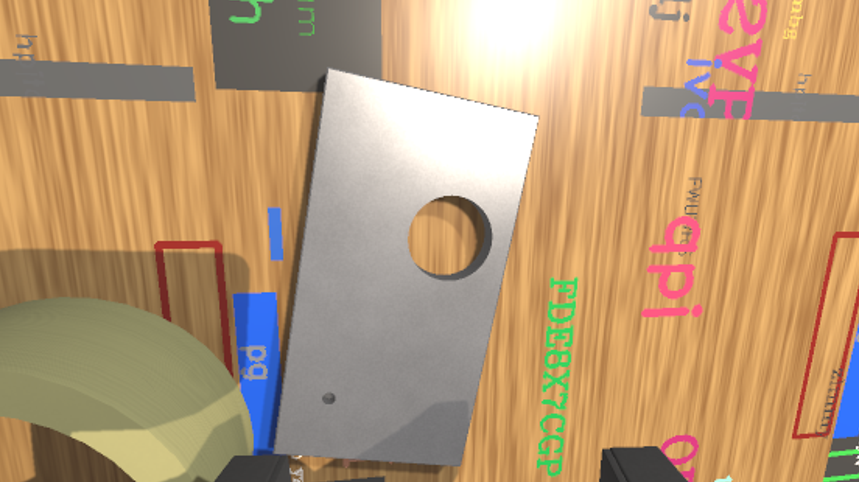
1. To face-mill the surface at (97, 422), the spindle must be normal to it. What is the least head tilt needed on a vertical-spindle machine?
0°
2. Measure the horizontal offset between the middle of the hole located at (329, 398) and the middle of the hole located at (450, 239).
2.4 inches
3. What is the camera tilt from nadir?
14°
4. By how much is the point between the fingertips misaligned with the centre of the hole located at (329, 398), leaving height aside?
1.0 inches
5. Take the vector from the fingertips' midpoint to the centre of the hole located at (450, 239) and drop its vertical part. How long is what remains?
1.7 inches
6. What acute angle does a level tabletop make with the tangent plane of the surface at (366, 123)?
0°
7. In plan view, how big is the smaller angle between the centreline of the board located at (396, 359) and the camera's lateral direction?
79°
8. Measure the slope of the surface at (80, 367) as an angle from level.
90°
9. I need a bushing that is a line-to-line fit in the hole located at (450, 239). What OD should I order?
1.0 inches
